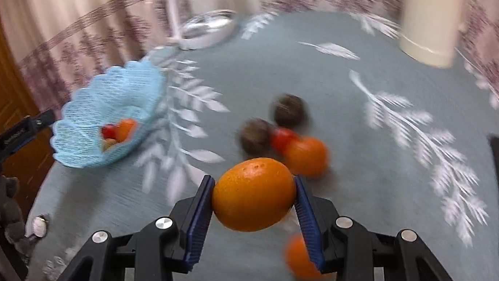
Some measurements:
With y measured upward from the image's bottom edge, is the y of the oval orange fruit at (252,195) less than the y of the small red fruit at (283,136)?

yes

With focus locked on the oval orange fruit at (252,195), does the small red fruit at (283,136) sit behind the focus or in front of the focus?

behind the focus

